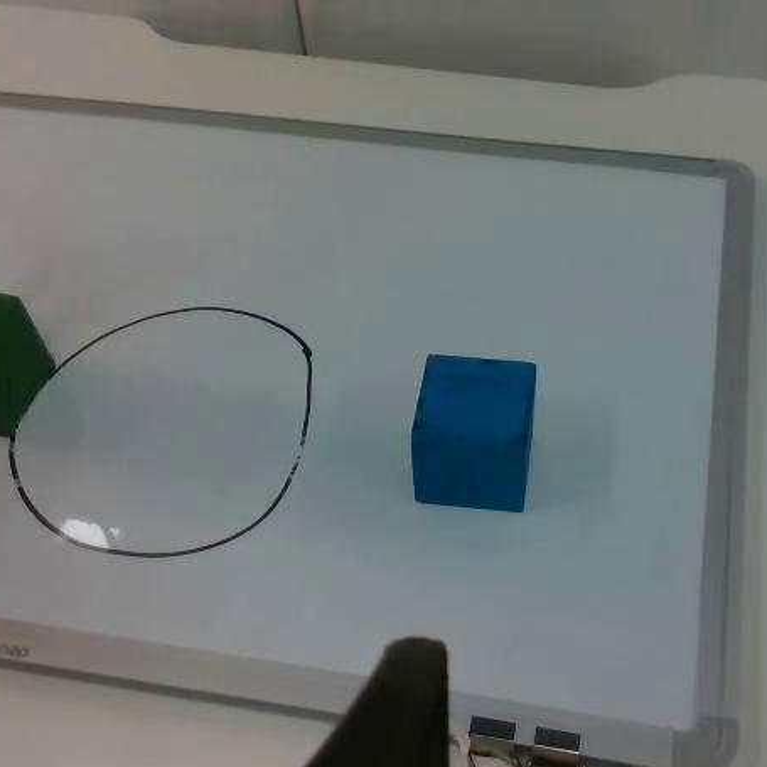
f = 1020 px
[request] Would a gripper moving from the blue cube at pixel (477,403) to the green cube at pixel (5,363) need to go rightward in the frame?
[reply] No
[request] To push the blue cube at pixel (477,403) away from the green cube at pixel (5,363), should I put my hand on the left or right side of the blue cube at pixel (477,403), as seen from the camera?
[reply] Left
